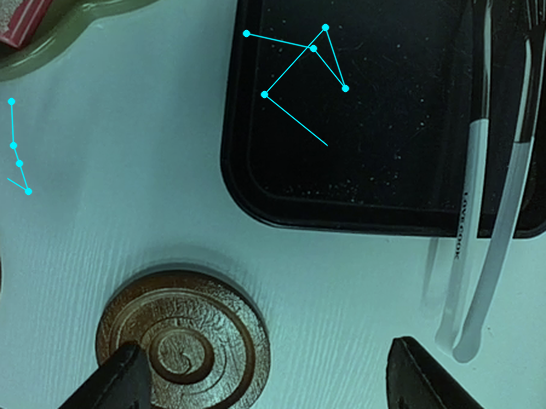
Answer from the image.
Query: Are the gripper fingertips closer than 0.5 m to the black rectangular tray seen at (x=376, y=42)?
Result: Yes
